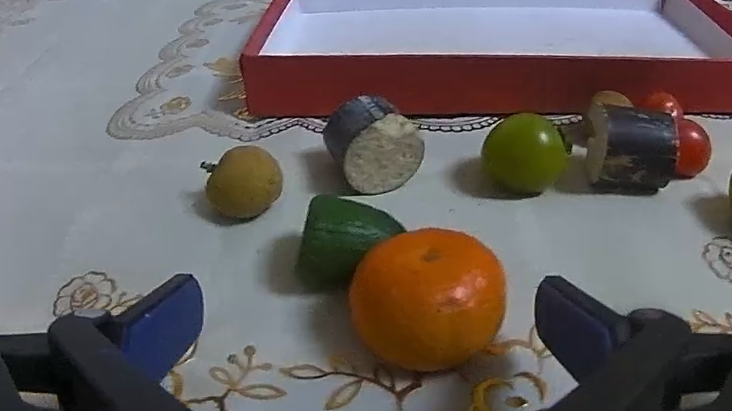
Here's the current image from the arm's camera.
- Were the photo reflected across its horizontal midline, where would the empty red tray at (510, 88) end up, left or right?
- right
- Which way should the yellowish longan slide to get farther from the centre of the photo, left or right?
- left
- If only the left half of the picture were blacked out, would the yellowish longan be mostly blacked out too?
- yes
